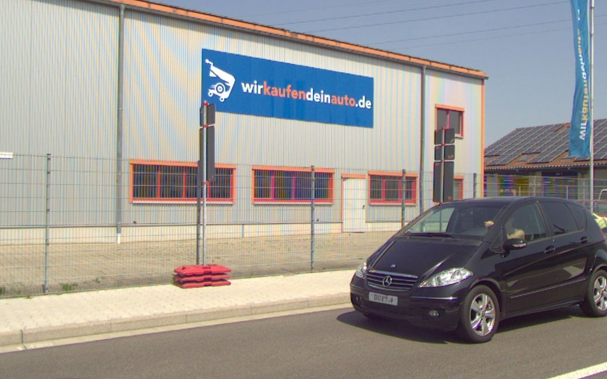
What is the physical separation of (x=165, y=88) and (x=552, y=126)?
47378 millimetres

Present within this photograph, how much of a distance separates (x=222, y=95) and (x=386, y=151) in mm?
8177

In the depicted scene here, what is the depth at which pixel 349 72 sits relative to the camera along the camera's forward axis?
22544 mm

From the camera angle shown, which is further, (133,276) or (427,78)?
(427,78)

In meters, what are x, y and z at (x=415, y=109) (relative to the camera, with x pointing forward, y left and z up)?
(24.93, -5.03, 3.50)

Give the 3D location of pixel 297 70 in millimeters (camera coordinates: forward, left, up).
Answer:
(20975, 259, 4451)

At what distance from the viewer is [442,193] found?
491 inches

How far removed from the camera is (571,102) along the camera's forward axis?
17372 mm

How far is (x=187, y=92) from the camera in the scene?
18258mm

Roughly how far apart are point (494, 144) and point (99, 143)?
153 ft

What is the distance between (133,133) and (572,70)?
13.8 meters

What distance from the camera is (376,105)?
77.0ft

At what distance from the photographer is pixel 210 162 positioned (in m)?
8.91

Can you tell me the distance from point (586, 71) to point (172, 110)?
43.8ft

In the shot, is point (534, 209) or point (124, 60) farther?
point (124, 60)

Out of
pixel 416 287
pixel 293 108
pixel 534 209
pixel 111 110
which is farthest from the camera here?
pixel 293 108

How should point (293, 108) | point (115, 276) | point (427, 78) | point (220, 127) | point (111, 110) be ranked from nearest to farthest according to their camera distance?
point (115, 276) < point (111, 110) < point (220, 127) < point (293, 108) < point (427, 78)

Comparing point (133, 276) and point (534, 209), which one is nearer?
point (534, 209)

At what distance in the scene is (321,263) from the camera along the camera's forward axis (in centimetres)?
1205

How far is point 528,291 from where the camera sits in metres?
6.77

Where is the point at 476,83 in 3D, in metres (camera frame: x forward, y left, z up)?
(27.45, -8.46, 5.04)

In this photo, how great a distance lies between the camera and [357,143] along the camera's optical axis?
2287 cm

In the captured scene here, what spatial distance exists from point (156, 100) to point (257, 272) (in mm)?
9308
